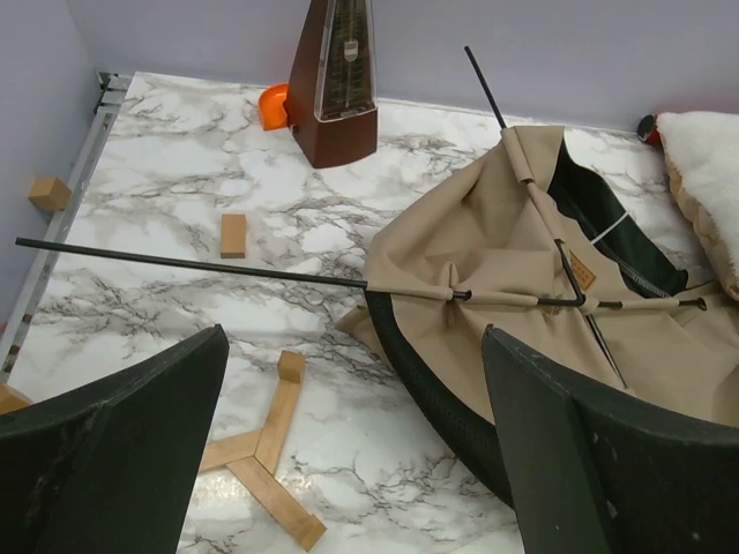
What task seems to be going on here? It seems that a tan fabric item with black poles is being put together or taken apart, though the photo doesn't make this certain.
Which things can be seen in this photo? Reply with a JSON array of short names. ["metronome", "tan fabric item with black poles", "white fluffy cushion", "small wooden block", "three-armed wooden piece", "orange plastic object", "marble-patterned surface", "metal rail", "dark gripper fingers"]
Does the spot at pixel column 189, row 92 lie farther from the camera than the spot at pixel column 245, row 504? yes
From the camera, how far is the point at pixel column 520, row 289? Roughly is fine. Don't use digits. forty-one centimetres
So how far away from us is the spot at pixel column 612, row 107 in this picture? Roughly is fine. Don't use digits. sixty-eight centimetres
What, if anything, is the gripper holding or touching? Nothing that can be seen
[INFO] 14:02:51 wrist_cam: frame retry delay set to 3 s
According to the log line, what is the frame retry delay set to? 3 s
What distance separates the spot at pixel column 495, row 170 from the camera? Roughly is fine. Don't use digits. fifty-three centimetres
